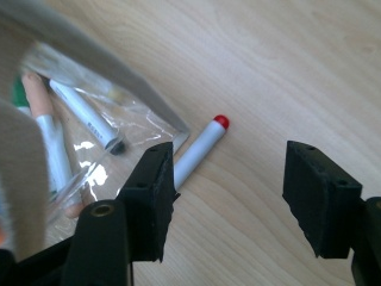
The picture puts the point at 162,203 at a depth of 0.08 metres.
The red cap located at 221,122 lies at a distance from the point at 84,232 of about 0.16 metres.
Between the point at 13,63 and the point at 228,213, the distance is 0.18 metres.
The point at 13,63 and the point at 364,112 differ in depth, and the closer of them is the point at 13,63.
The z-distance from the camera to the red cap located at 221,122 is 0.21 metres.
